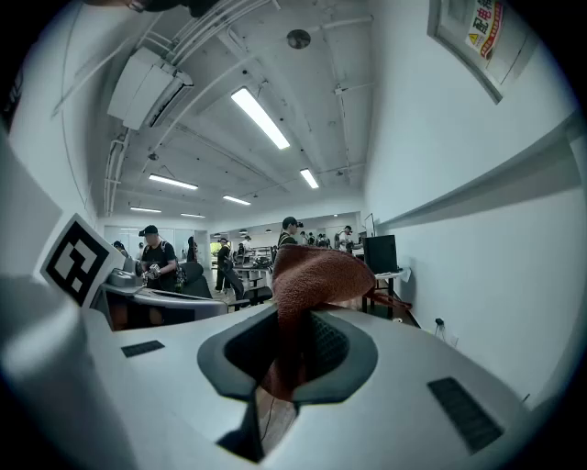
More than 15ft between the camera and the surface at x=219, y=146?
no
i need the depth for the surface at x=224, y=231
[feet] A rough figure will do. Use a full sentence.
From the look of it, the surface at x=224, y=231 is 17ft from the camera.
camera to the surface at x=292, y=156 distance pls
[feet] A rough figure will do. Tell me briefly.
The depth of the surface at x=292, y=156 is 11ft.
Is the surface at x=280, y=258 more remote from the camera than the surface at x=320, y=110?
no
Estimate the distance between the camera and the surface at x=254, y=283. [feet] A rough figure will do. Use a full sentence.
From where the picture was taken, the surface at x=254, y=283 is about 8ft away.
